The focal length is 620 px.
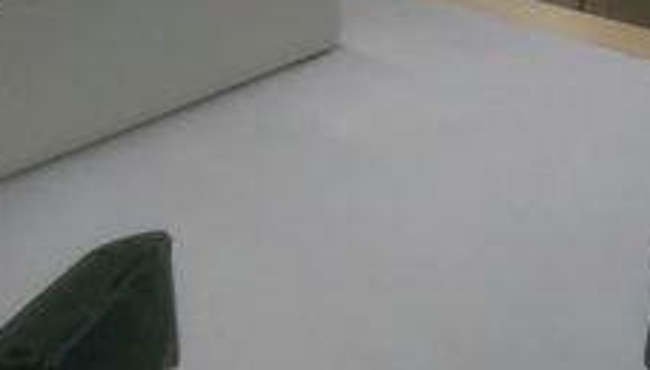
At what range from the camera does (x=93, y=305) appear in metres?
0.07

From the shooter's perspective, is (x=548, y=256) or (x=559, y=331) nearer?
(x=559, y=331)

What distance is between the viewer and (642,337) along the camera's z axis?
22.4 centimetres

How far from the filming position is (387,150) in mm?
345

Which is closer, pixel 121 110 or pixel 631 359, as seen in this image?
pixel 631 359

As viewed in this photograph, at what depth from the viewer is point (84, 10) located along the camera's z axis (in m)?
0.34

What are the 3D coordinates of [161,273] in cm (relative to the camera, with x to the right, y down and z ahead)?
(-2.3, 1.3, 8.8)

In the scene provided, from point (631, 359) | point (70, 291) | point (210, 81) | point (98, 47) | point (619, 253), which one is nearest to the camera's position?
point (70, 291)

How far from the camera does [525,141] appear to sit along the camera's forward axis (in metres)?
0.34

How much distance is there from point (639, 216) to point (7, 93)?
32.0cm

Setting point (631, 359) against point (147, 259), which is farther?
point (631, 359)

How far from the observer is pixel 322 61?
1.461ft

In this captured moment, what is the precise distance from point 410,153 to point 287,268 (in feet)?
0.35

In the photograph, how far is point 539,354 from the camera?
224 millimetres

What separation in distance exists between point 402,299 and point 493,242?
5.4 centimetres

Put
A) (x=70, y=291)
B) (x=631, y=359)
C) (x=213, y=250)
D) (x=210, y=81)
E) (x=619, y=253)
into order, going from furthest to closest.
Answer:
(x=210, y=81) > (x=213, y=250) > (x=619, y=253) > (x=631, y=359) > (x=70, y=291)

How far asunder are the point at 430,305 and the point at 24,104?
0.24 meters

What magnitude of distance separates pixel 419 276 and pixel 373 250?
0.03m

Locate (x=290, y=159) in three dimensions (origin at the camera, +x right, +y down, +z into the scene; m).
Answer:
(-0.018, -0.014, 0.347)

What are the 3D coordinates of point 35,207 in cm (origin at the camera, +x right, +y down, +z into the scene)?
(-15.0, 1.2, 33.2)

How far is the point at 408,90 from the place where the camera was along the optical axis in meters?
0.40

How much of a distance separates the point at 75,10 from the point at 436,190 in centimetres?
20.9

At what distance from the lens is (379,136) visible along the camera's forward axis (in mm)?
357
